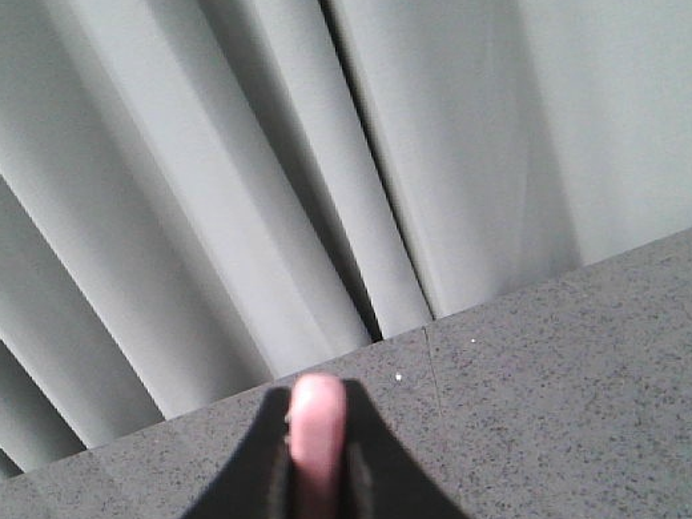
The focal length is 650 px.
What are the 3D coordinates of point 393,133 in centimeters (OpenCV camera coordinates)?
(3.1, -8.3, 43.2)

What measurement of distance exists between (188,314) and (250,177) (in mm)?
144

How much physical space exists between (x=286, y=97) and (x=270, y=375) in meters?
0.24

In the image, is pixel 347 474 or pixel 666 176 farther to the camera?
pixel 666 176

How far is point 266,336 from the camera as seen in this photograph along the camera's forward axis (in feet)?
1.72

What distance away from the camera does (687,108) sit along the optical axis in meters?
0.44

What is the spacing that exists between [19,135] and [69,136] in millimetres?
33

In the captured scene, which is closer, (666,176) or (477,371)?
(477,371)

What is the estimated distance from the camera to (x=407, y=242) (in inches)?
18.99

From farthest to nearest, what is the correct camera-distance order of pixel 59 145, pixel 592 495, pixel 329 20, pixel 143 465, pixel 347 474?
pixel 143 465, pixel 59 145, pixel 329 20, pixel 592 495, pixel 347 474

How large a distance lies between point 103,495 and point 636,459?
365 mm

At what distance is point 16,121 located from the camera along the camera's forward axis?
0.43 meters

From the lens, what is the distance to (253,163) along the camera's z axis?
444 mm

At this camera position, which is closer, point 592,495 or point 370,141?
point 592,495

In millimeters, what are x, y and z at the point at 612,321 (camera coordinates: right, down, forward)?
(163, 38, 415)

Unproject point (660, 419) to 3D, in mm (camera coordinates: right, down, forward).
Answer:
(157, 80, 340)

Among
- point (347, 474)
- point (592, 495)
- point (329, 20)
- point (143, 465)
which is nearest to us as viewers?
point (347, 474)

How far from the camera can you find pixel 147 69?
1.368 feet

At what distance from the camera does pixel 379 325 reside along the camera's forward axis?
50.7 cm

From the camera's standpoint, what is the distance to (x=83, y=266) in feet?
1.56

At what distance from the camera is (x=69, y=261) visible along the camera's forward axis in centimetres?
47.0

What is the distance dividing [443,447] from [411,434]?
0.086 ft

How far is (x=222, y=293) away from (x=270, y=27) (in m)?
0.22
